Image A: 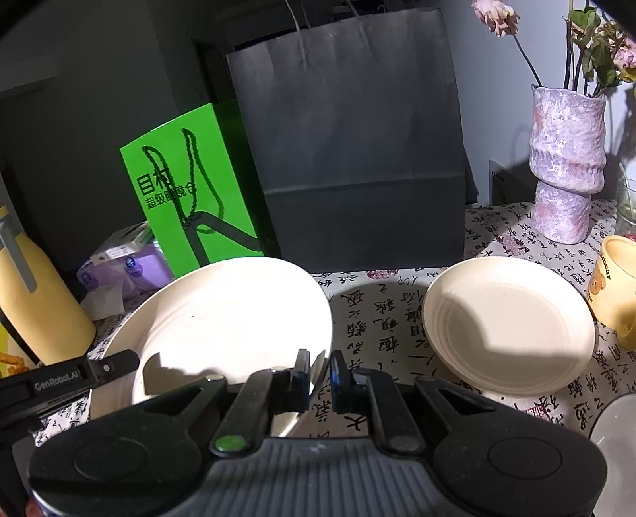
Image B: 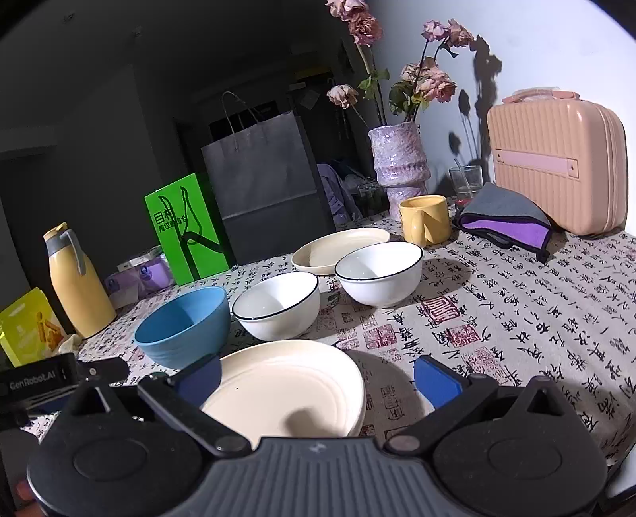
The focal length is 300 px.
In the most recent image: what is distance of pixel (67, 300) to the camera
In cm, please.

60.3 cm

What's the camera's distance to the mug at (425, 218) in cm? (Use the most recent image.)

52.1 cm

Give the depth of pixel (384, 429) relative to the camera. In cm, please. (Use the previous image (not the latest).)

6.1 cm

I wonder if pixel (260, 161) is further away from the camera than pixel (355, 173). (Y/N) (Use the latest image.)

N

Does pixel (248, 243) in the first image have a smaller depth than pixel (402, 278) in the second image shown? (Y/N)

N

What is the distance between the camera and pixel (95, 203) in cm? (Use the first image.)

244.2 cm

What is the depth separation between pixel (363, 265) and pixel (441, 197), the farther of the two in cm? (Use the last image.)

11.2 cm

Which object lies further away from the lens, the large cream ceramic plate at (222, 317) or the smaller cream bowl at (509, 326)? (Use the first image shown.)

The smaller cream bowl

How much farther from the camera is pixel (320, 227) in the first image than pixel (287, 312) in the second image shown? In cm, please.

6.1 cm

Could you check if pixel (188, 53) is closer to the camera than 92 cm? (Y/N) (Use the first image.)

N

